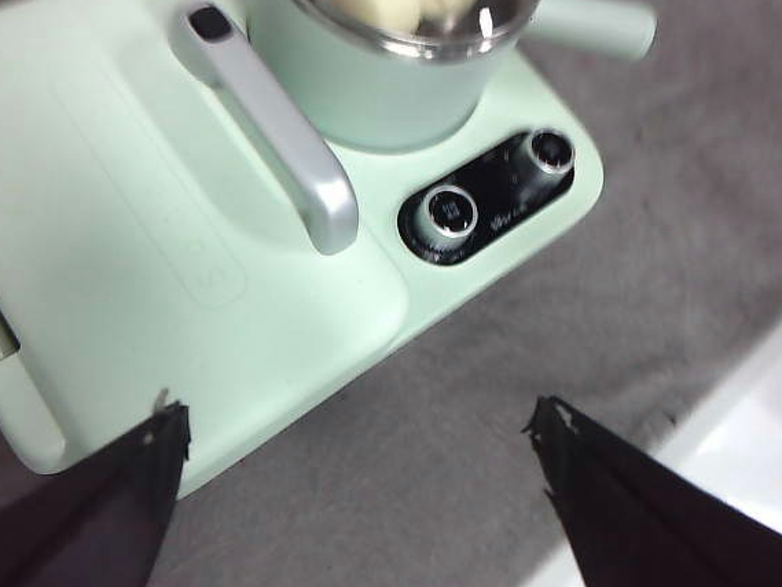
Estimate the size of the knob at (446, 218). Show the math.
True size ≈ 3.7 cm
Opposite edges: (429, 247), (463, 190)
Size in pixels = √((463 − 429)² + (247 − 190)²) = 66 px
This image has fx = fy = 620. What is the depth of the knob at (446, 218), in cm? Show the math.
Depth = focal length × true size ÷ size in pixels = 620 × 3.7 ÷ 66 = 34.8 cm
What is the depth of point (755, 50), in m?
0.573
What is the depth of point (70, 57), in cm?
32.2
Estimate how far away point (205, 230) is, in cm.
30.0
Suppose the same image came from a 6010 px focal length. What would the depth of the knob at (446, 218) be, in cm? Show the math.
Depth = focal length × true size ÷ size in pixels = 6010 × 3.7 ÷ 66 = 336.9 cm
